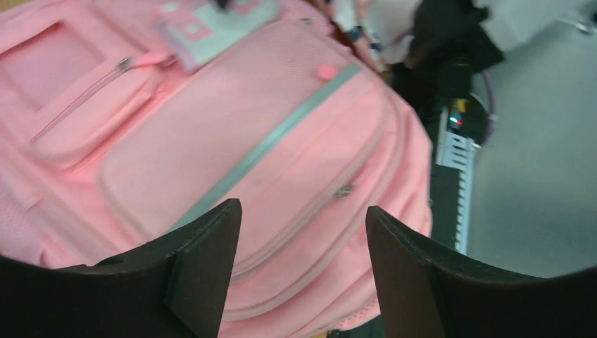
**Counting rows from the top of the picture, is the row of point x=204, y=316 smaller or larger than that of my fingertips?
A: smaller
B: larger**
B

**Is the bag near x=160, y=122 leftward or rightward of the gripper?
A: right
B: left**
B

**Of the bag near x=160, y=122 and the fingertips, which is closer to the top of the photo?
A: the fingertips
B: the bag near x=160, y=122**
B

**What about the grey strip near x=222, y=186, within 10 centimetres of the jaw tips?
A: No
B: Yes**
B

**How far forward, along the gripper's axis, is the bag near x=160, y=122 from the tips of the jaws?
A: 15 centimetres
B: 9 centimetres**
B

